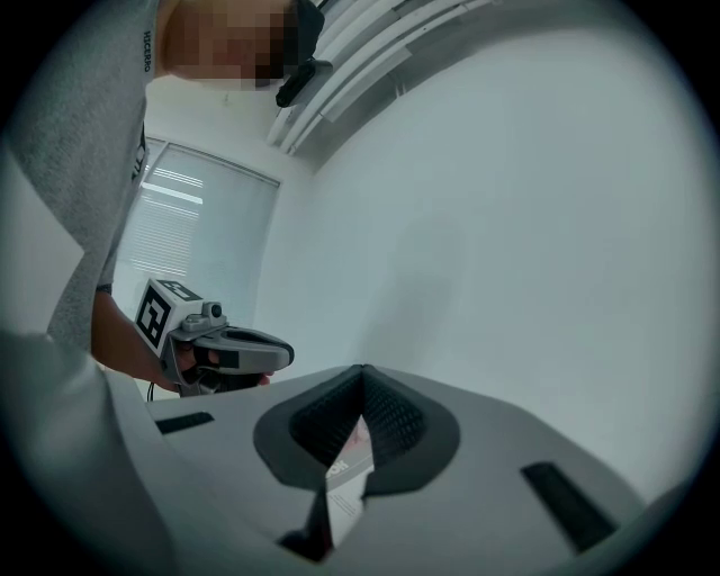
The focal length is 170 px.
<question>Camera-wise, the spot at [465, 386] or the spot at [259, 277], which is closer?</question>
<answer>spot at [465, 386]</answer>
<question>is the spot at [304, 171] behind the spot at [464, 249] depth-wise
Yes or no?</question>
<answer>yes</answer>
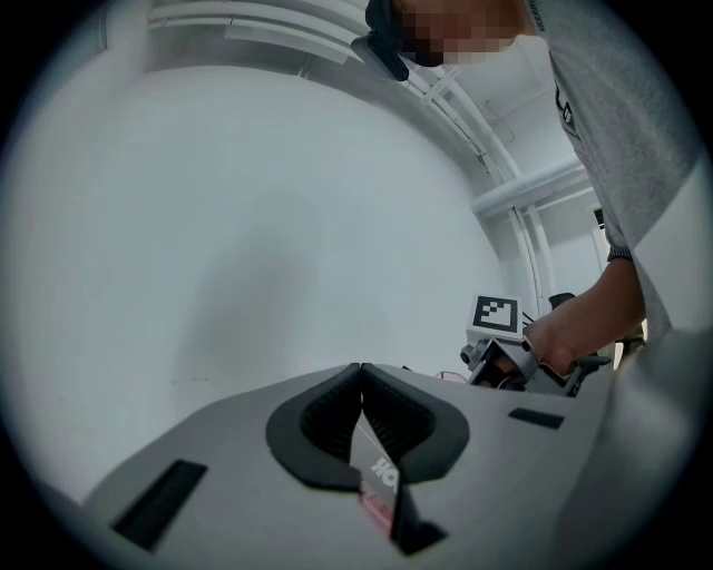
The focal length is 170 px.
<question>Camera-wise, the spot at [272, 272] or the spot at [217, 350], which is closer?</question>
<answer>spot at [217, 350]</answer>
<question>is the spot at [416, 143] behind the spot at [408, 284] depth-wise
Yes or no?</question>
<answer>yes</answer>
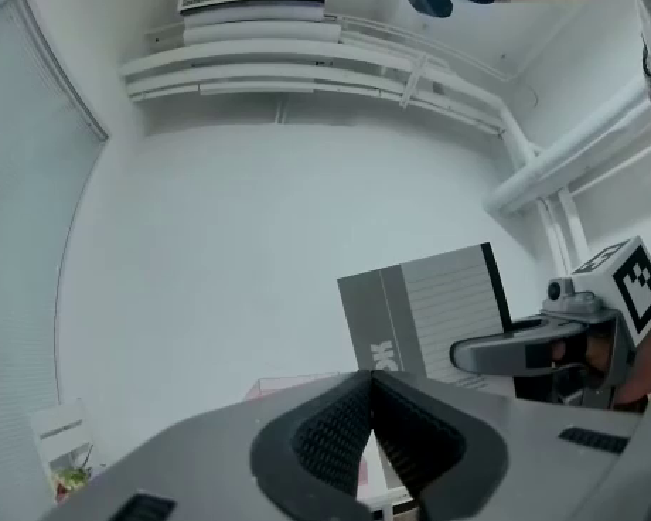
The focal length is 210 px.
<question>Camera-wise, the spot at [225, 350] or the spot at [348, 105], which is closer?</question>
<answer>spot at [225, 350]</answer>
<question>is the spot at [529, 179] behind the spot at [358, 102] depth-wise
Yes or no?</question>
<answer>no</answer>
